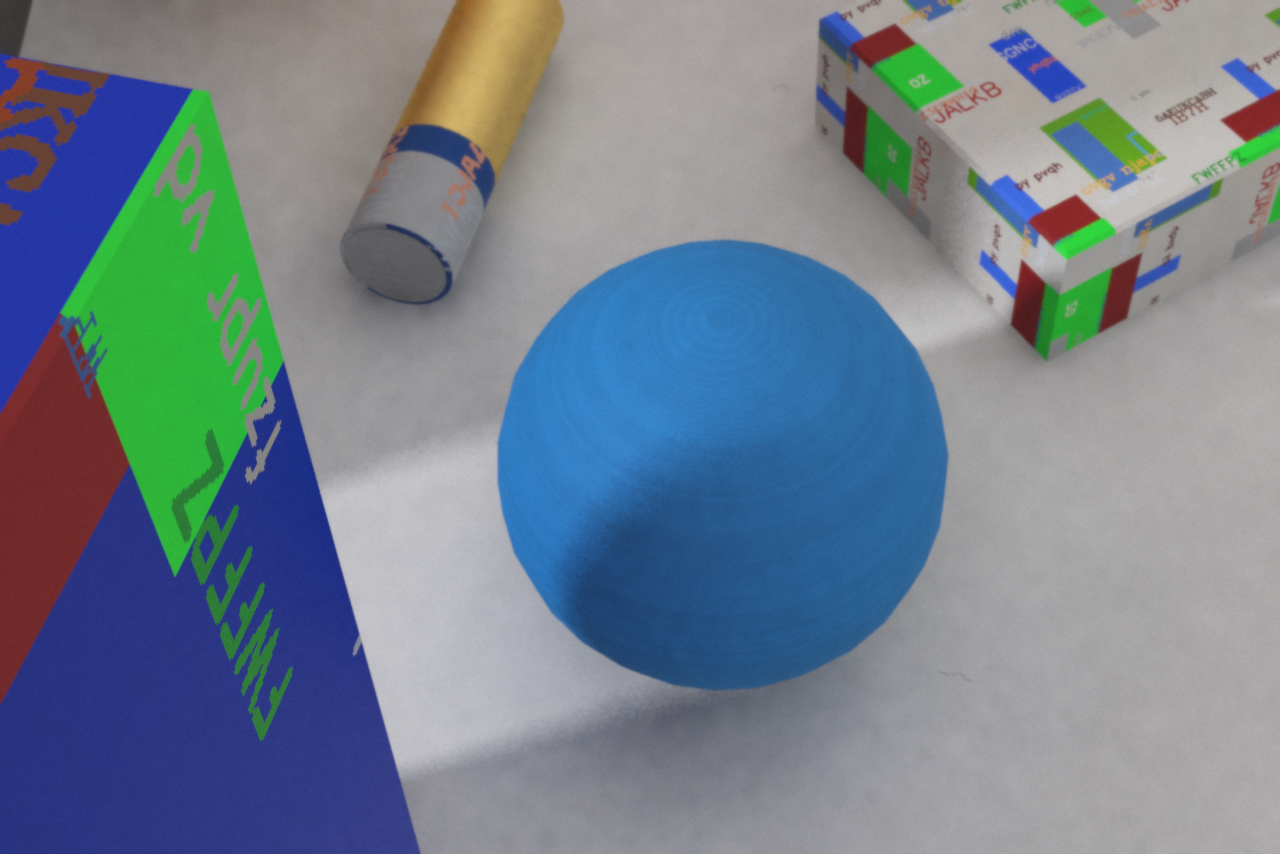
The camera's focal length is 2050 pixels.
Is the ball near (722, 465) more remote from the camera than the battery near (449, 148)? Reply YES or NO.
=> NO.
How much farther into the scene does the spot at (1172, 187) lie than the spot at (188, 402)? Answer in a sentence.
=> It's 0.180 m farther away.
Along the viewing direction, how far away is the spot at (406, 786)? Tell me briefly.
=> 0.313 m.
